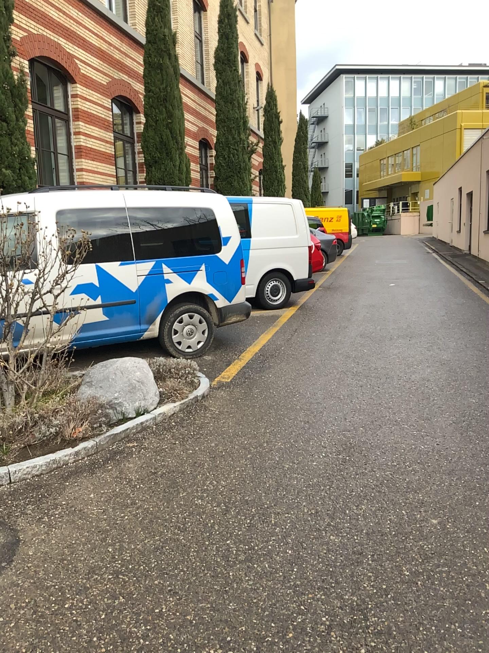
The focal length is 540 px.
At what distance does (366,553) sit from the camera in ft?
8.22

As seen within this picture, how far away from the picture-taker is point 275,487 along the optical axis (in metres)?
3.13

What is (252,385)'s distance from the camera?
4906mm

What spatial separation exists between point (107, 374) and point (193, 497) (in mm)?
1457

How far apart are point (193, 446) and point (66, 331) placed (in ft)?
4.32

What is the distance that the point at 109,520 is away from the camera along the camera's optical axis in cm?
281

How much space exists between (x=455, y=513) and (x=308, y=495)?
2.54 ft

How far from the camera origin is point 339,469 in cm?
332

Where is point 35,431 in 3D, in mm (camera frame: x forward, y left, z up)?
(3527, 1352, -726)

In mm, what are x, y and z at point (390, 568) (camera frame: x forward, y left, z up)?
(2398, -647, -1102)

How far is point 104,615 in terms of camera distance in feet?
7.02

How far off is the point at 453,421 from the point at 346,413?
2.55 feet

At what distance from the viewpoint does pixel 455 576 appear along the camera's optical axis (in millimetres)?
2348

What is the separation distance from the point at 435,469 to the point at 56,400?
2.57 meters

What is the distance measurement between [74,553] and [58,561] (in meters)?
0.08

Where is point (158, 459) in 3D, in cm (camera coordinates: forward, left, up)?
(353, 56, -91)

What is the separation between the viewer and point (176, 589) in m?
2.28

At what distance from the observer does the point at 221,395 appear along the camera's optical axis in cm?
470
